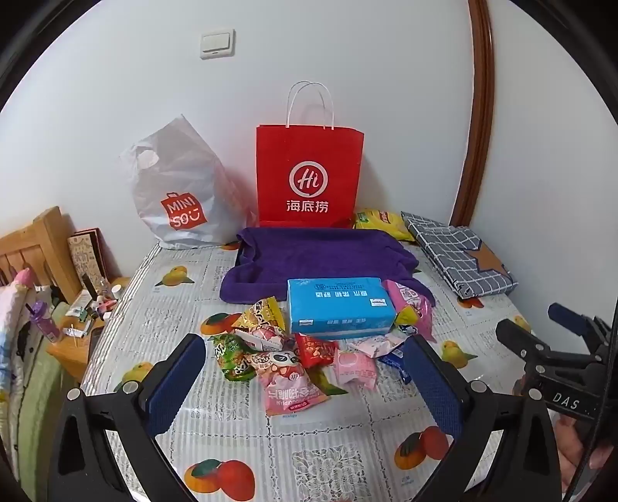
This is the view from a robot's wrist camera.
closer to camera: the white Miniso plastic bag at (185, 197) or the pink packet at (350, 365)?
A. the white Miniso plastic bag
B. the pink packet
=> B.
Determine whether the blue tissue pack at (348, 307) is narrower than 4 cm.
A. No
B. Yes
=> A.
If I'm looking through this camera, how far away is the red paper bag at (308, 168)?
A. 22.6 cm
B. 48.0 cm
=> B.
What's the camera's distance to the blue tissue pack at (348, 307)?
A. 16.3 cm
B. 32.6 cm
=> B.
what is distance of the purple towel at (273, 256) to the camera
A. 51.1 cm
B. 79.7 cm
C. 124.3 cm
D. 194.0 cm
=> A.
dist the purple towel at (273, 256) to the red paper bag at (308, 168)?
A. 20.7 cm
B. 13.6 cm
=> A.
